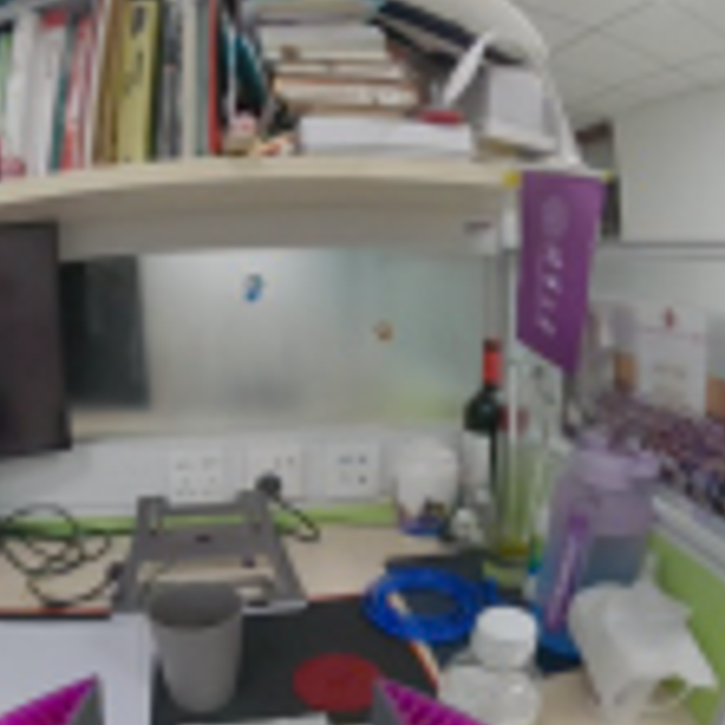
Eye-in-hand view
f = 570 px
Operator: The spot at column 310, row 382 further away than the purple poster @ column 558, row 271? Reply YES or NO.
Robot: YES
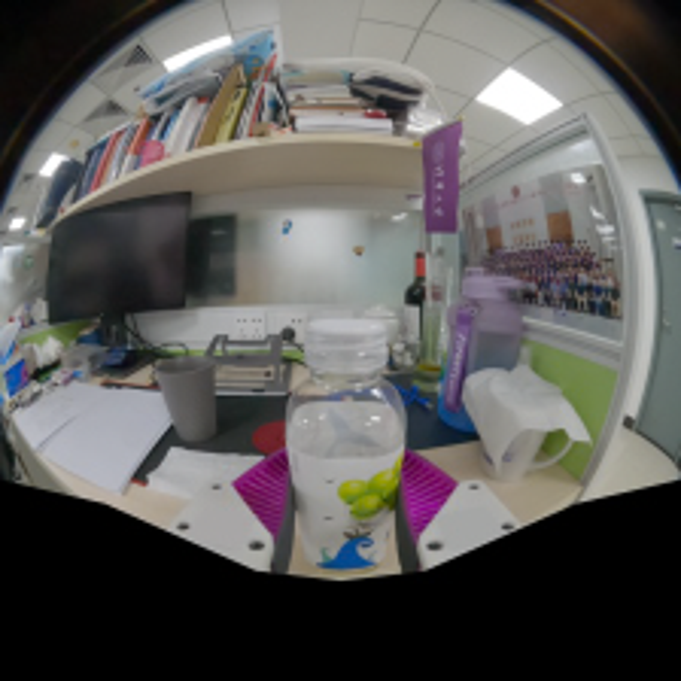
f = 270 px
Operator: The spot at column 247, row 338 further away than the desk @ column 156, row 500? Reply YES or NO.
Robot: YES
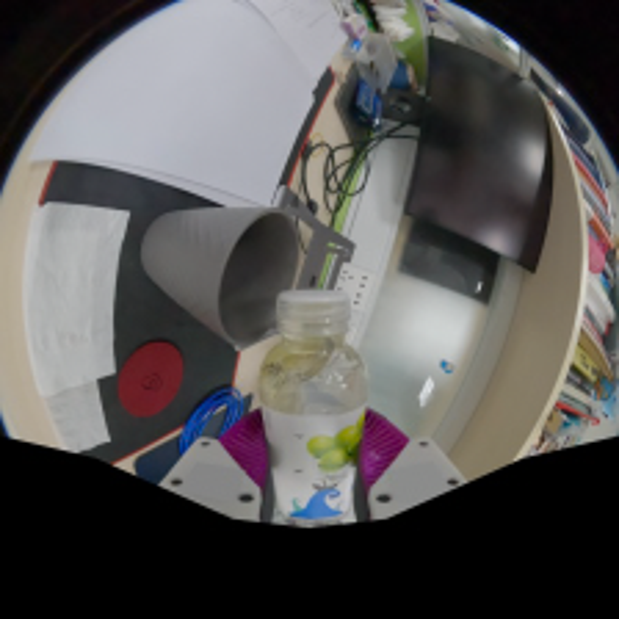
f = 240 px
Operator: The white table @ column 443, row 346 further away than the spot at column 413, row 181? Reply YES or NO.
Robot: YES
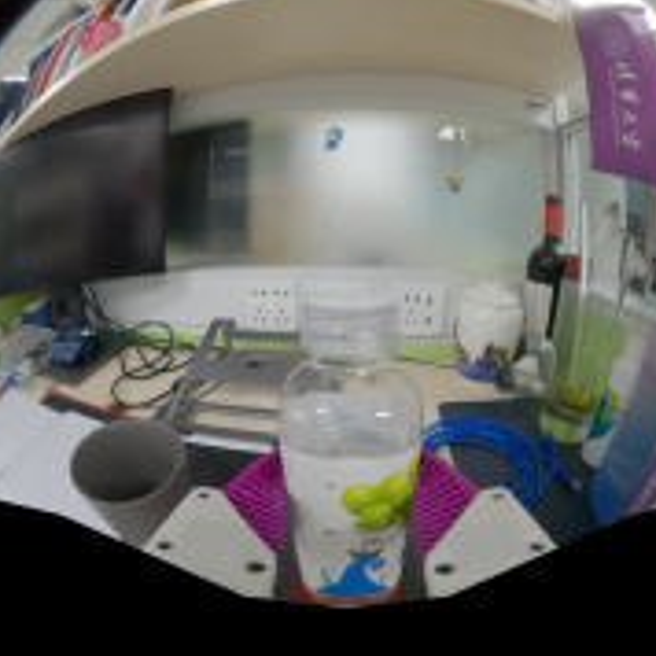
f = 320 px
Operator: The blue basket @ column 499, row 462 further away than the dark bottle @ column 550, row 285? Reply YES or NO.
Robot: NO
